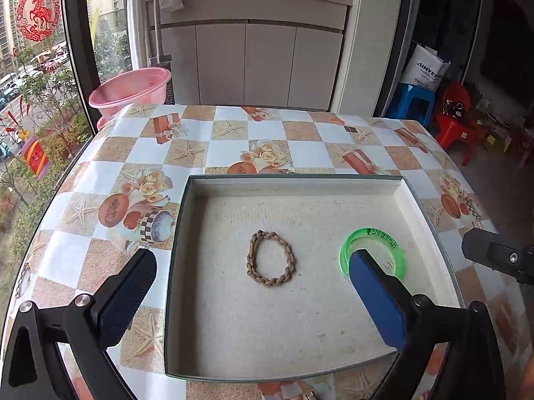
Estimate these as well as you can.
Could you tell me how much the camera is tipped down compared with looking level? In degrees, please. Around 49°.
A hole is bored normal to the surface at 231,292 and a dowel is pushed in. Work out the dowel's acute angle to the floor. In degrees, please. Around 86°.
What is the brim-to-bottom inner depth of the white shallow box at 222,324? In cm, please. Around 3 centimeters.
